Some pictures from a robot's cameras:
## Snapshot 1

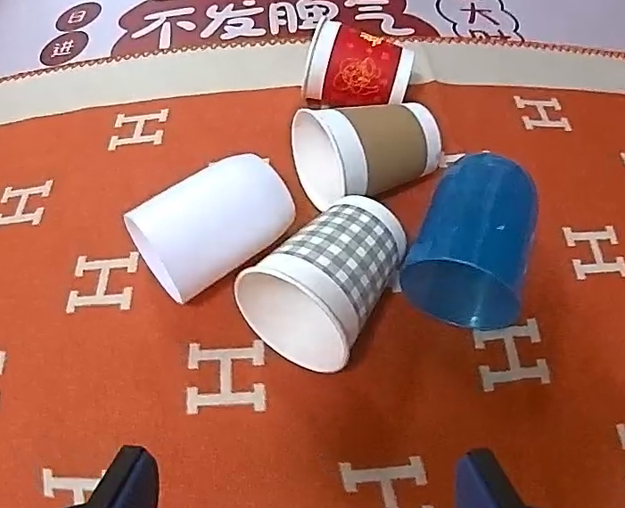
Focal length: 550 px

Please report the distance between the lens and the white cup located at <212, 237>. 33 cm
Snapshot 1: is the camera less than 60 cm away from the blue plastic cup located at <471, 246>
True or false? true
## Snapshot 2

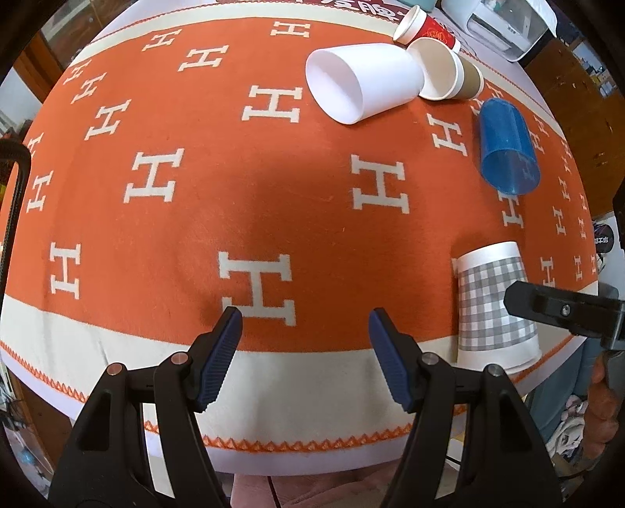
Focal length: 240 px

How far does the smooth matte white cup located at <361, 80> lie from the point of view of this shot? 15 cm
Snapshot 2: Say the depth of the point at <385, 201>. 18 cm
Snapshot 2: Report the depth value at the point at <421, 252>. 18 cm
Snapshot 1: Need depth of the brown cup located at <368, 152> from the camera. 36 cm
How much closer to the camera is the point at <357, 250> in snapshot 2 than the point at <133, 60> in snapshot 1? 35 cm
